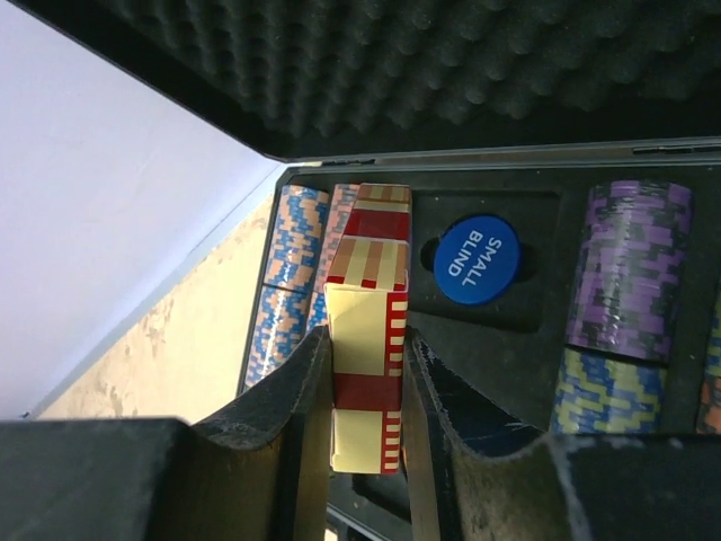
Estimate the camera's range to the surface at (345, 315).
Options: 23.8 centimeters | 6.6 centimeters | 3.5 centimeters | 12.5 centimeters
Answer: 12.5 centimeters
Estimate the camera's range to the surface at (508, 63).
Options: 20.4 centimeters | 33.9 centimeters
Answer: 20.4 centimeters
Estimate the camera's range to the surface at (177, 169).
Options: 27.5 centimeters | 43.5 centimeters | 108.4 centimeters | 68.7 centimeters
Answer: 43.5 centimeters
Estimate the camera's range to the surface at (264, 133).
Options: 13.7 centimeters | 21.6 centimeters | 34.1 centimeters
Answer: 34.1 centimeters
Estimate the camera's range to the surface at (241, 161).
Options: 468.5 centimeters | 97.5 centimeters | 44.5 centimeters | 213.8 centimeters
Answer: 44.5 centimeters
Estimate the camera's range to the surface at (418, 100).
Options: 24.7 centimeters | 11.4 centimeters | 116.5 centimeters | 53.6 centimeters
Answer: 24.7 centimeters
